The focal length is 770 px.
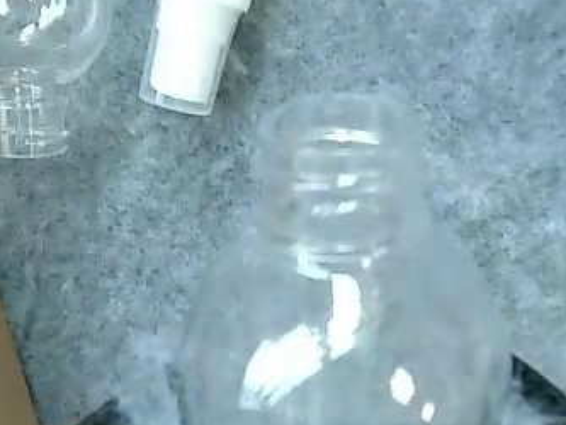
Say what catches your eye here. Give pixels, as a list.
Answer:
- clear uncapped bottle [335,369]

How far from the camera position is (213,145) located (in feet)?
0.621

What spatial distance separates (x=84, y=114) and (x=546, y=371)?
132 millimetres

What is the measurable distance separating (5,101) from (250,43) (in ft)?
0.206

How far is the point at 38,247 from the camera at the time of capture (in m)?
0.199

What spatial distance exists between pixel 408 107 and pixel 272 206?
0.129 feet

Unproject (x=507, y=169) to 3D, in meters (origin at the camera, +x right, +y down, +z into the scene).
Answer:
(0.052, -0.010, 0.184)

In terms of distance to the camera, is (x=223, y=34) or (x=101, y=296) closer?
(x=223, y=34)

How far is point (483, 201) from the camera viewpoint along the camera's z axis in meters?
0.186

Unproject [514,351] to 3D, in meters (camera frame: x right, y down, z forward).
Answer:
(0.058, 0.035, 0.195)

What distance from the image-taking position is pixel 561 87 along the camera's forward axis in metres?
0.180

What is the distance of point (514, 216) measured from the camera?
0.186 metres

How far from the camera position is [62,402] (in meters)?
0.209

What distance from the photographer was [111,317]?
202mm

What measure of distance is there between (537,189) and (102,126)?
0.348ft

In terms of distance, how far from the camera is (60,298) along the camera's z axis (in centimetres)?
20.2

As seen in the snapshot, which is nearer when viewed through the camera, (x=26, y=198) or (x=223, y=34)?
(x=223, y=34)

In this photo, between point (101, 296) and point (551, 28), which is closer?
point (551, 28)
